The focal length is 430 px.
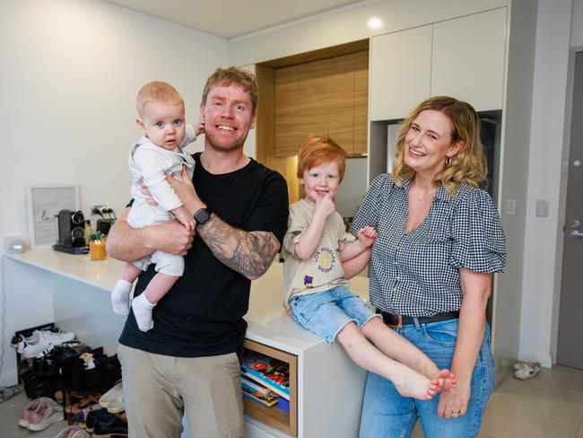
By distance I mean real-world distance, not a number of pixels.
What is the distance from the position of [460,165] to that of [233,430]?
104 cm

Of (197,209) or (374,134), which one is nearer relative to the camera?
(197,209)

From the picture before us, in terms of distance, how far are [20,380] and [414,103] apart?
3.32m

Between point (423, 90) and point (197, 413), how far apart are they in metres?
2.53

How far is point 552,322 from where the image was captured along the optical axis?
317 cm

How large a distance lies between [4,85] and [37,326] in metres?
1.64

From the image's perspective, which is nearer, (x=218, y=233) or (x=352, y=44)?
(x=218, y=233)

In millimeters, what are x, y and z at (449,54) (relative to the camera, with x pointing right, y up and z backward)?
(1037, 1079, -2828)

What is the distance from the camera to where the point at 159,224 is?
1.25 metres

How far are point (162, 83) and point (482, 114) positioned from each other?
2.24m

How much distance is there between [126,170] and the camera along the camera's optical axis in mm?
3459

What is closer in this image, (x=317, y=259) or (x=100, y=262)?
(x=317, y=259)

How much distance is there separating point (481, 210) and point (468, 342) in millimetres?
360

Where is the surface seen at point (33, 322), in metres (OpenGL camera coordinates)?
(-1.82, -0.73, -3.04)

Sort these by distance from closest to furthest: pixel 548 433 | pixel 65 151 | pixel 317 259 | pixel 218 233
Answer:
pixel 218 233 → pixel 317 259 → pixel 548 433 → pixel 65 151

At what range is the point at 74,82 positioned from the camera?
310 cm

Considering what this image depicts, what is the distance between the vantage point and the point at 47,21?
2.93 meters

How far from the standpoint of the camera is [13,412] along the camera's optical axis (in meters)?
2.58

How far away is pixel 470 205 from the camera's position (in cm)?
118

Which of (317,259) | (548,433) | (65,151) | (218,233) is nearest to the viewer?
(218,233)

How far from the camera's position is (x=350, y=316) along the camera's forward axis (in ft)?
4.52

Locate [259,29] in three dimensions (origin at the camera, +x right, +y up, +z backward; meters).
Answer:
(-0.29, 1.71, -3.88)

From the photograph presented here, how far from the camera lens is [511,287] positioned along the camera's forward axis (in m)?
3.00
